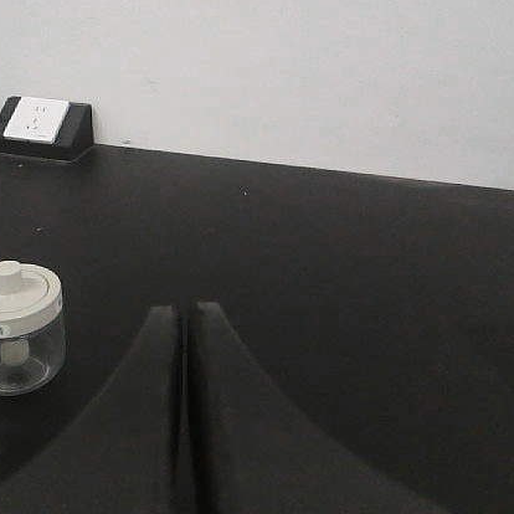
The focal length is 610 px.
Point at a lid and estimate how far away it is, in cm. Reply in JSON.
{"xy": [10, 299], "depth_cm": 46.8}
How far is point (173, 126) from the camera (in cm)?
97.4
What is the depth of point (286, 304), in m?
0.612
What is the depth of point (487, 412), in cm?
48.5
